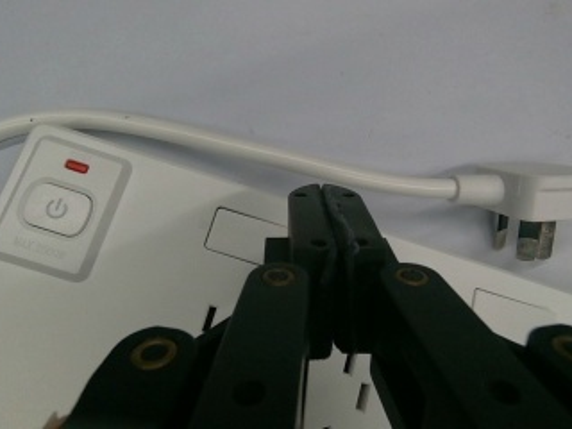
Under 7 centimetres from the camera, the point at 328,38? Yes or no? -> no
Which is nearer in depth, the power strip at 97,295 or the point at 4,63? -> the power strip at 97,295
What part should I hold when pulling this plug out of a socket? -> The plug body, not the cord
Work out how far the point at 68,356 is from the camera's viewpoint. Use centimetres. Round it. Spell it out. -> eleven centimetres
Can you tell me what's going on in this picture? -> A dark gripper with its jaws closed is held over a white power strip, with a white cord and its plug lying alongside on a pale surface.
